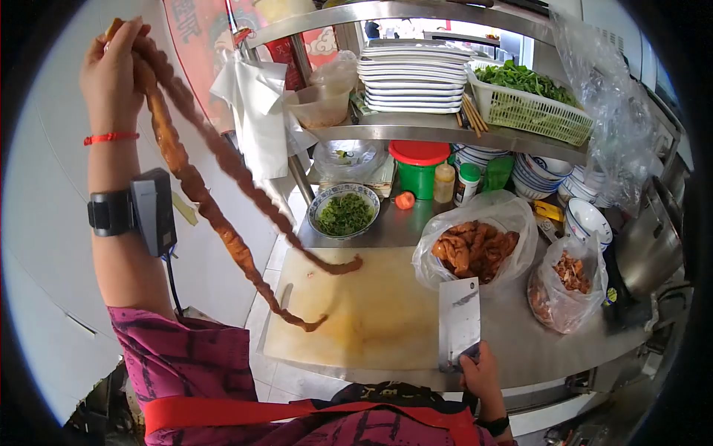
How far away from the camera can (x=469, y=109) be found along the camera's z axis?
0.469 metres

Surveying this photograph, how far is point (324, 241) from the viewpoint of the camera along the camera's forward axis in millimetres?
713

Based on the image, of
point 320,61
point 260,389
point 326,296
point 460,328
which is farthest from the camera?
point 260,389

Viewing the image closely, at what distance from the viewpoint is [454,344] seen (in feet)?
1.204

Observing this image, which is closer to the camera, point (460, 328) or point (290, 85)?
point (460, 328)

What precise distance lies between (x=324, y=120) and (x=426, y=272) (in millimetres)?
421

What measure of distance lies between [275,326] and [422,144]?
659mm

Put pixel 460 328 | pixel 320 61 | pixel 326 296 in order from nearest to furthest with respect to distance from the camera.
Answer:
pixel 460 328 < pixel 326 296 < pixel 320 61

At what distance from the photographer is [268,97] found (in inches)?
15.57

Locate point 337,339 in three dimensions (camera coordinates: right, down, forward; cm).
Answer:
(-3.3, 25.9, 49.9)

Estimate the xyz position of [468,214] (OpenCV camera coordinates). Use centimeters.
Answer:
(25.1, -3.4, 44.4)

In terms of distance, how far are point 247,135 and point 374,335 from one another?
52.5 centimetres

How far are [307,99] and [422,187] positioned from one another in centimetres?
44.1

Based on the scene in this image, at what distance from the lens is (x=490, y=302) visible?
0.446m

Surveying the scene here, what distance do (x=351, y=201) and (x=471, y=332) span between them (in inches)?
19.06

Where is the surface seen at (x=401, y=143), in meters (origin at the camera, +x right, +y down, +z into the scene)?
(0.153, -0.262, 0.648)

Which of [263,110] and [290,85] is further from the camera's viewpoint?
[290,85]

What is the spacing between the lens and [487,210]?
423mm

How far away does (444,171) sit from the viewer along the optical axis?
55.2cm

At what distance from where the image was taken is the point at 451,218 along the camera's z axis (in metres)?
0.467

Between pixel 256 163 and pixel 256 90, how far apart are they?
0.164 meters

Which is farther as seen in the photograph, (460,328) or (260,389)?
(260,389)

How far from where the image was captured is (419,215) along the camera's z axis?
0.774m
